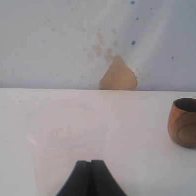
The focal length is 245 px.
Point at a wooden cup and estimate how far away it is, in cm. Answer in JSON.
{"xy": [190, 122], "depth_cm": 43.8}
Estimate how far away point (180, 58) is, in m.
0.740
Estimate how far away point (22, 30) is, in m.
0.729
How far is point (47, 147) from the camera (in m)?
0.256
